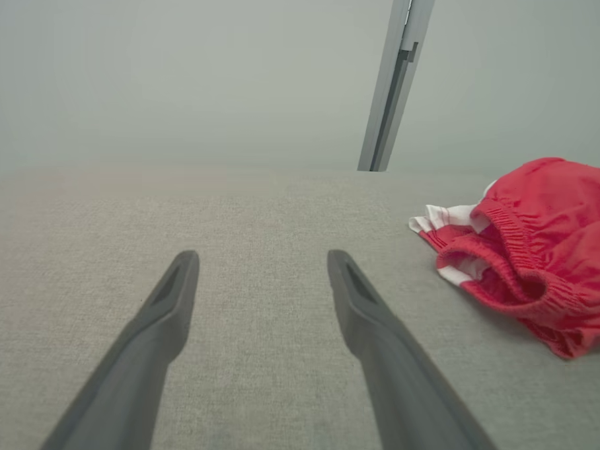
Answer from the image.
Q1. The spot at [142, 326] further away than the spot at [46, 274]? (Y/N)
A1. N

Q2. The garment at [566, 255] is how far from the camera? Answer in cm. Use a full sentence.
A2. In camera coordinates, the garment at [566, 255] has a depth of 20.3 cm.

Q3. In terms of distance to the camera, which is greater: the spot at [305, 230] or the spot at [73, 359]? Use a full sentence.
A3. Ranking the spot at [305, 230] and the spot at [73, 359] by depth, the farther comes out as the spot at [305, 230].

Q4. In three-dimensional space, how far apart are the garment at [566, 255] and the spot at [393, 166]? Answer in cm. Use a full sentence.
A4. A string stretched from the garment at [566, 255] to the spot at [393, 166] would measure 56.9 cm.

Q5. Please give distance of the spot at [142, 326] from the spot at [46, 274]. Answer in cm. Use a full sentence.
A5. Taking depth into account, the spot at [142, 326] and the spot at [46, 274] are 21.3 cm apart.

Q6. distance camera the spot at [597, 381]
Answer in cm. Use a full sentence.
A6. The spot at [597, 381] has a depth from the camera of 19.2 cm.

